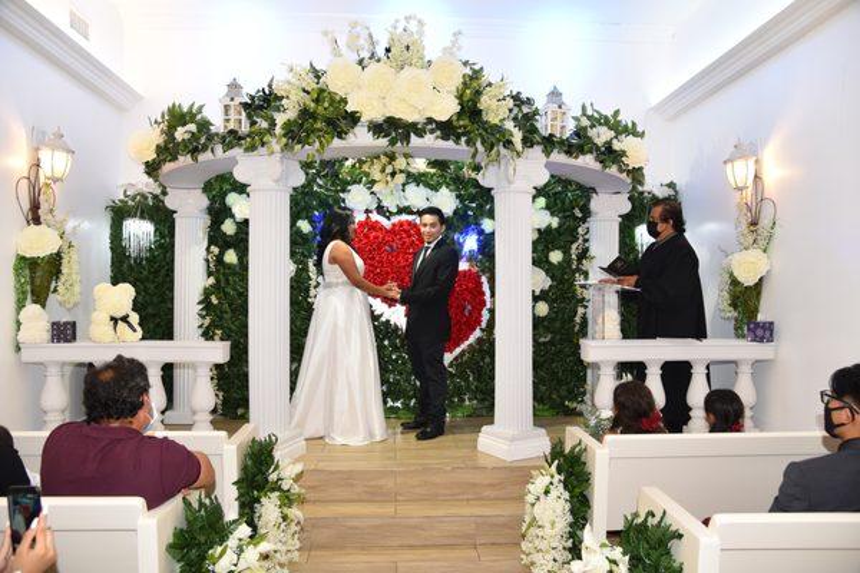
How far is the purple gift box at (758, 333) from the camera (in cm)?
622.7
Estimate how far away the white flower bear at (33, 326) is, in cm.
606.6
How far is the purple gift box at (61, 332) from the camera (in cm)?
614.1
